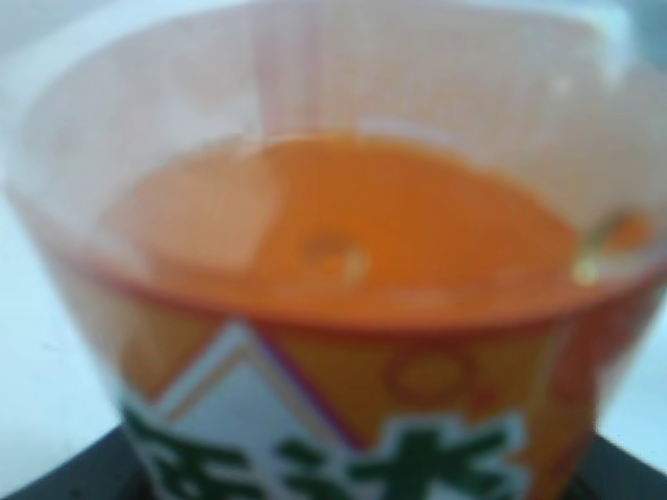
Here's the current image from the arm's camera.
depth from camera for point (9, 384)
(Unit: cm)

Point (9, 384) is at a depth of 19.4 cm.

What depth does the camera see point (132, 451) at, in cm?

The distance from the camera to point (132, 451) is 7.8 cm.

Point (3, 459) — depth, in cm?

The distance between the camera and point (3, 459) comes out to 17.3 cm.

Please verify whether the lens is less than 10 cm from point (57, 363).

no

